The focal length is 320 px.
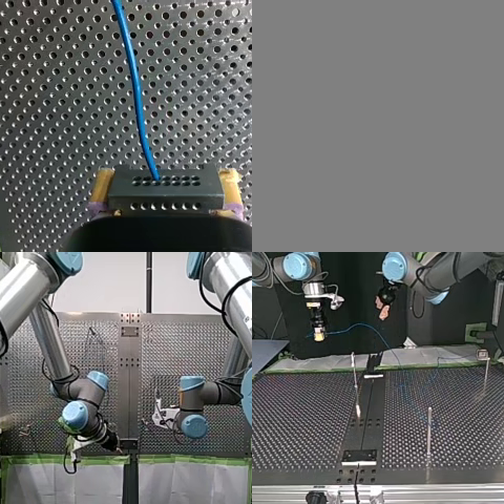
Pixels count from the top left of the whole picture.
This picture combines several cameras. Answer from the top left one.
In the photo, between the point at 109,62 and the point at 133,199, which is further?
the point at 109,62

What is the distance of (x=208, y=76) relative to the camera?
385mm

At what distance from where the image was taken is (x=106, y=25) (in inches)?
15.06

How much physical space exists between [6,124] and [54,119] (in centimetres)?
6.6

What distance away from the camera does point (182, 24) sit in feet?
1.204

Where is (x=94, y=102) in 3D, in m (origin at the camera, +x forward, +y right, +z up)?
(0.424, -0.042, 0.031)

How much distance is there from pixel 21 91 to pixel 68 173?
0.132 meters

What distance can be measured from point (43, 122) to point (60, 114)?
28mm

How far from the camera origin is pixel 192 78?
1.275 feet

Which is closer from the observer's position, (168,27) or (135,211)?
(135,211)

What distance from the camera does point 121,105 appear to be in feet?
1.368

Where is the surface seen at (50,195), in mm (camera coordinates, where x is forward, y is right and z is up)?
(489, -111, -105)

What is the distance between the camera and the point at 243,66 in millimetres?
373

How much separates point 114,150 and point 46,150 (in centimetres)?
9.6

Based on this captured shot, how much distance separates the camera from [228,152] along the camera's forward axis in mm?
422

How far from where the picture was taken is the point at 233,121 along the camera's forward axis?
401 mm

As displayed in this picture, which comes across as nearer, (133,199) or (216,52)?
(133,199)

